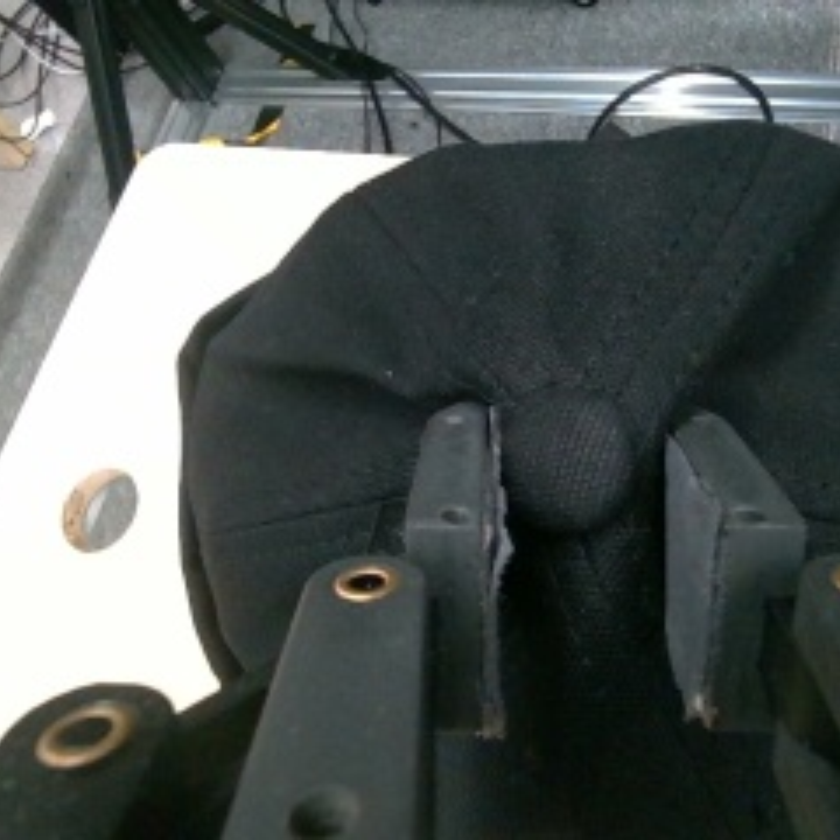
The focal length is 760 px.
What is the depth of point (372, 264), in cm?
12.2
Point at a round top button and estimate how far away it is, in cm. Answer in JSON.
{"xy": [568, 460], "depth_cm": 9.2}
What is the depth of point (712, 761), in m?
0.093
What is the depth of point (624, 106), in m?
1.206
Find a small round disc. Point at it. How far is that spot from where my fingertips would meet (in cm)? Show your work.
Where the fingertips would meet: pixel (558, 470), depth ≈ 11.4 cm
Small round disc: pixel (103, 509), depth ≈ 43.4 cm
Ahead = object depth − fingertip depth = 43.4 − 11.4 = 32.0 cm
Right of the fingertips ≈ -23.4 cm
Down from the fingertips ≈ 4.3 cm
Distance = √(ahead² + right² + down²) = √(32.0² + (-23.4)² + 4.3²) = 39.9 cm
